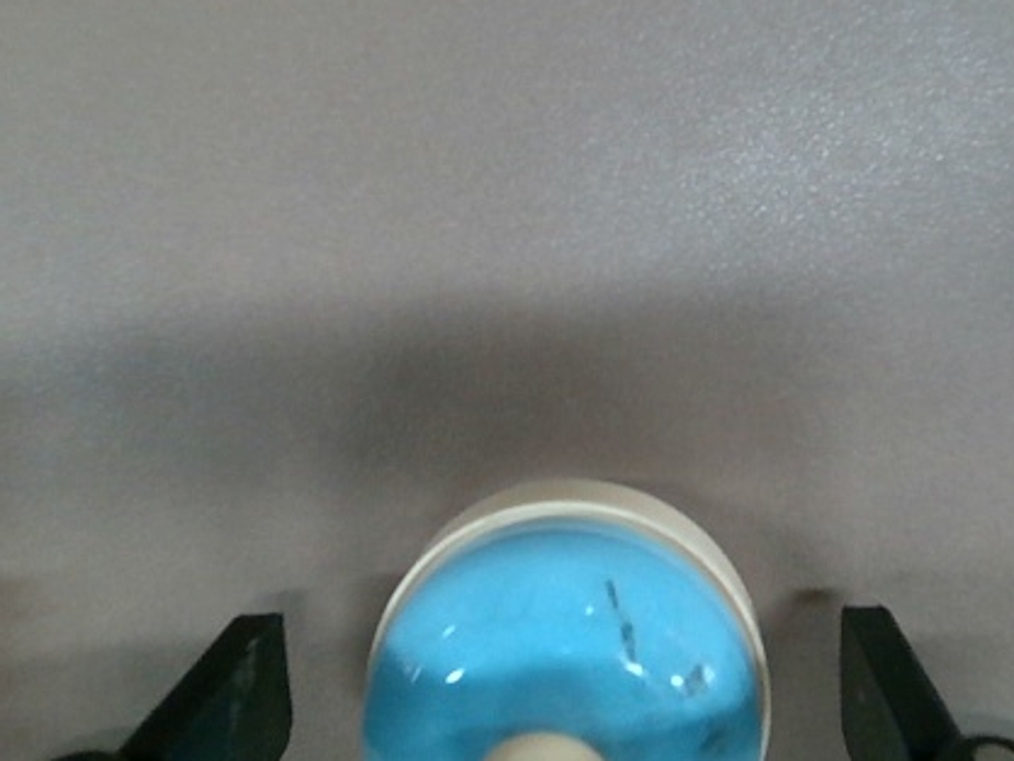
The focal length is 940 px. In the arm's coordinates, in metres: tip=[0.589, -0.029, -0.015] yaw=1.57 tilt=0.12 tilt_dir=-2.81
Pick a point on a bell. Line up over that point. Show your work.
Bell: at (567, 696)
Spot straight below the gripper: (563, 628)
Gap right in the image ≈ 0.005 m
Gap up in the image ≈ 0.007 m (measured parallel to the ground, though from here the point appears below the landing spot)
Image right, in the arm's axes = (cos(yaw), sin(yaw)) = (cos(1.57), sin(1.57)) = (0.001, 1.000)
Image up, in the arm's axes = (-sin(yaw), cos(yaw)) = (-1.000, 0.001)
Move = gap right × image right + gap up × image up = 0.005 × (0.001, 1.000) + 0.007 × (-1.000, 0.001) = (-0.007, 0.005) m
Goal = tip + move = (0.589, -0.029) + (-0.007, 0.005) = (0.582, -0.024) m
Length of the move = √((-0.007)² + 0.005²) = 0.009 m
Lined up before moving (within 0.02 m)? 0.009 < 0.02, so yes
